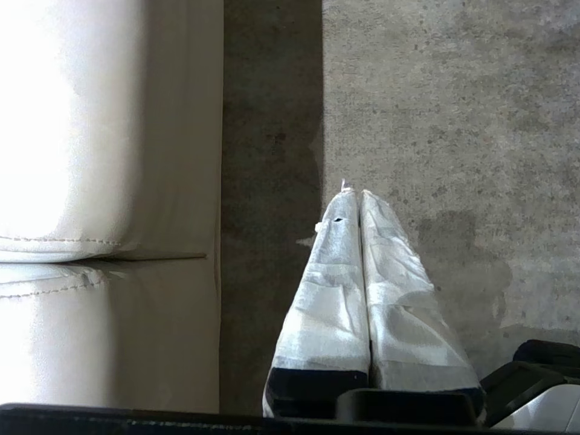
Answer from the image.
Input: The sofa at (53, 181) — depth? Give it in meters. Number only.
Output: 0.206
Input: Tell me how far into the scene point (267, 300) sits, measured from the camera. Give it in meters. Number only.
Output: 0.605
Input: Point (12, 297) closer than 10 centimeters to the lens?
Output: No.
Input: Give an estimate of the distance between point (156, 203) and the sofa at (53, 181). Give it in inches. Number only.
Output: 2.3
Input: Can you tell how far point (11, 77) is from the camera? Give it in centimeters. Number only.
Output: 20.7
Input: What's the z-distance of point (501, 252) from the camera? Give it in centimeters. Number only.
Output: 58.8
